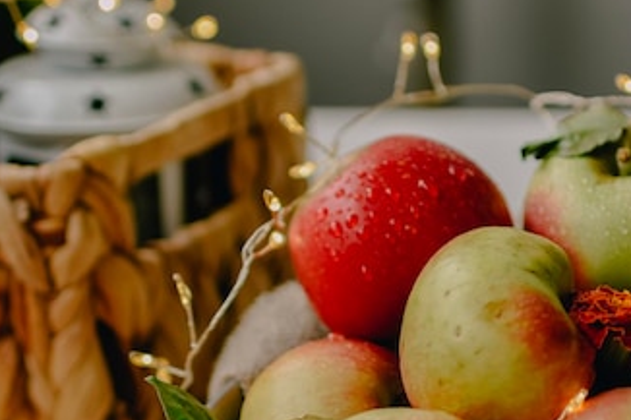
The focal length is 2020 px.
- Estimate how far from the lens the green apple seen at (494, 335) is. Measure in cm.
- About 66.3 cm.
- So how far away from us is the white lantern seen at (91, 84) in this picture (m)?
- Its depth is about 0.873 m.
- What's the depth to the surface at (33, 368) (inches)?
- I'd say 32.2 in.
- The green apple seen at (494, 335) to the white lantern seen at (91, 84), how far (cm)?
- About 29.0 cm apart.
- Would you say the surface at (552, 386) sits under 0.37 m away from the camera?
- no
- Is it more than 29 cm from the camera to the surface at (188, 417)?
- yes
